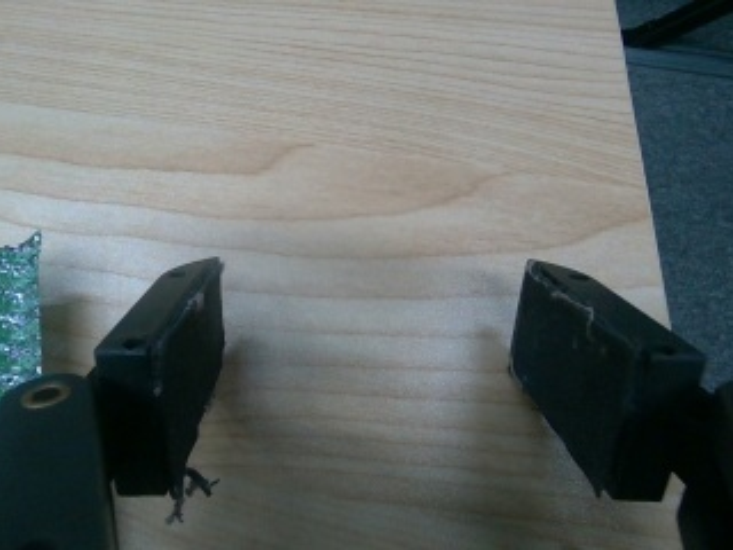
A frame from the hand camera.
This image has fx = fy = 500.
Q: How far off is the spot at pixel (237, 287) from whoever took this picture? (Unit: inches) Tell me briefly.
A: Somewhere near 4.4 inches.
Q: How far off is the spot at pixel (456, 429) from whoever took this picture? (Unit: inches) Tell me briefly.
A: Somewhere near 4.0 inches.
Q: How far off is the spot at pixel (99, 312) from whoever took this picture? (Unit: inches) Tell me briefly.
A: Somewhere near 4.2 inches.
